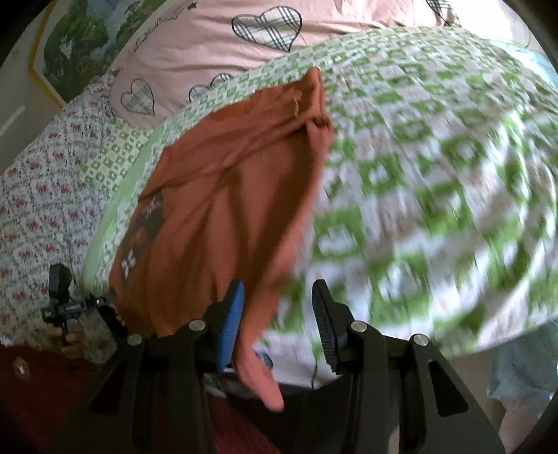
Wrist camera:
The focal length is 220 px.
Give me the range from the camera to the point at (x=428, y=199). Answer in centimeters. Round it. 12 cm
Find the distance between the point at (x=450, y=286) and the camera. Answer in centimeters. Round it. 9 cm
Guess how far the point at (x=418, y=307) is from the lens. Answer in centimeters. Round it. 10 cm
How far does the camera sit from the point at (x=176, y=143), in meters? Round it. 0.48 m
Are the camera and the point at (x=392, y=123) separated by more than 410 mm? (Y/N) N
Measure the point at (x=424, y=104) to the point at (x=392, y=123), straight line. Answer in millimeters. 60 mm
